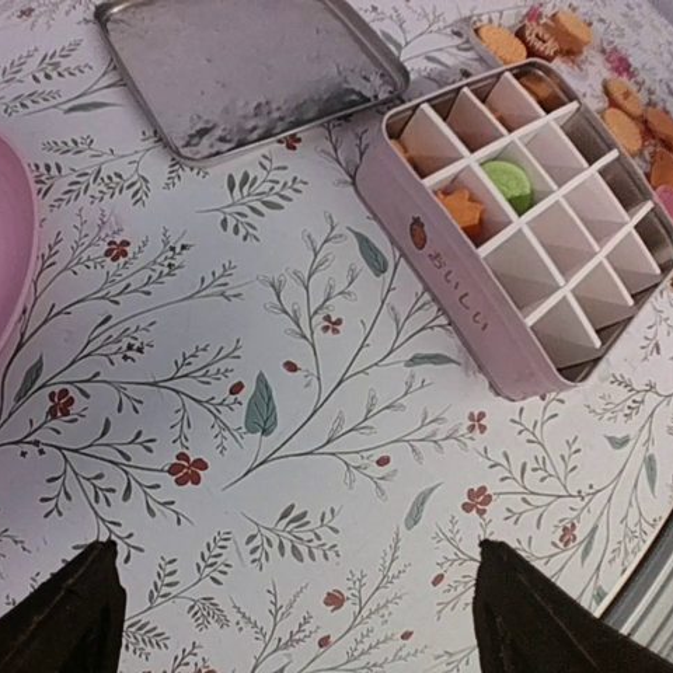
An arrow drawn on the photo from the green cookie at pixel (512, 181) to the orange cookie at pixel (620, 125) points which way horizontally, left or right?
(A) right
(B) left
(A)
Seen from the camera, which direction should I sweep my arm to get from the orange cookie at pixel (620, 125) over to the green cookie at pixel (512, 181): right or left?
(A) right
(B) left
(B)
